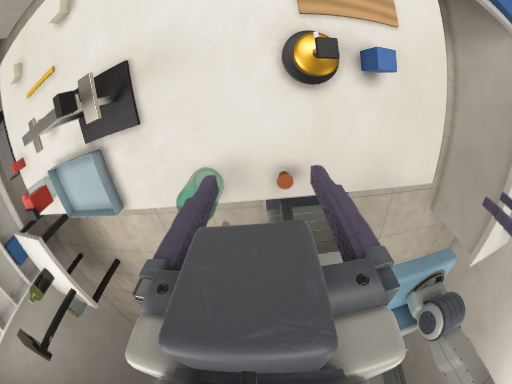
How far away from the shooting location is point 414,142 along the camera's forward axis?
0.423 m

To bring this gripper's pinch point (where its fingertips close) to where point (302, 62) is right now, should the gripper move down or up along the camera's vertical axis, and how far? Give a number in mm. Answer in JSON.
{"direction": "up", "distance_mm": 225}

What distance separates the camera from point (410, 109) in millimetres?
379

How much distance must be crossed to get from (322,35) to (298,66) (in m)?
0.081

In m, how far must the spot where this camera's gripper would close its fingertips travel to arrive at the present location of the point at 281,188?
0.306

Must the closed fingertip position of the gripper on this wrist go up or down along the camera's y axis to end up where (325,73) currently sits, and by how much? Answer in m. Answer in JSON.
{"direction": "up", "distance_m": 0.211}

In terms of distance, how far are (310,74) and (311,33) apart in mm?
84

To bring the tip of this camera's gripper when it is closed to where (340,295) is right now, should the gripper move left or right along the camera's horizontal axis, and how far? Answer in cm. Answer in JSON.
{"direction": "right", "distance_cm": 1.9}

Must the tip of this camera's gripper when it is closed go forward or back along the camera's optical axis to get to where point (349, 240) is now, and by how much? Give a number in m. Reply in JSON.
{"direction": "back", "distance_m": 0.086}

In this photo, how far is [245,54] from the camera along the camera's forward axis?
352 millimetres

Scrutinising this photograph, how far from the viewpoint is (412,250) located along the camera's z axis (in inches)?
68.20

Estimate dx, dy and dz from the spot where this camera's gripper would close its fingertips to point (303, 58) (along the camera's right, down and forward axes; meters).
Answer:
(0.080, -0.232, 0.127)

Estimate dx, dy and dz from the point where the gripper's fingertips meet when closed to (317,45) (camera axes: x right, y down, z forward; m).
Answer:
(0.088, -0.214, 0.066)

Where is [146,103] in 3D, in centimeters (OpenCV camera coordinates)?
(-27.4, -22.1, 40.5)

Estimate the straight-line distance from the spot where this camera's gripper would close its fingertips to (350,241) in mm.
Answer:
100

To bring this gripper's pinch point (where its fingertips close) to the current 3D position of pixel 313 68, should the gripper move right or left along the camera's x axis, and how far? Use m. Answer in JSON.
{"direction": "right", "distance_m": 0.100}

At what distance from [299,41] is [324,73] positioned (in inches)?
3.03

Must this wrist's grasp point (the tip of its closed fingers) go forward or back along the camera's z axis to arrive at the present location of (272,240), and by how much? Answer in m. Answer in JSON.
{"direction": "back", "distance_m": 0.124}

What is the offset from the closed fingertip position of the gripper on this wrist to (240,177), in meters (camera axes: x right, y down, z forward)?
(-0.046, -0.026, 0.334)

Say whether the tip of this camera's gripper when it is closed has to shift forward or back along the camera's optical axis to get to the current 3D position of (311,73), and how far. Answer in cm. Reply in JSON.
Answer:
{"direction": "forward", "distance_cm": 14.3}
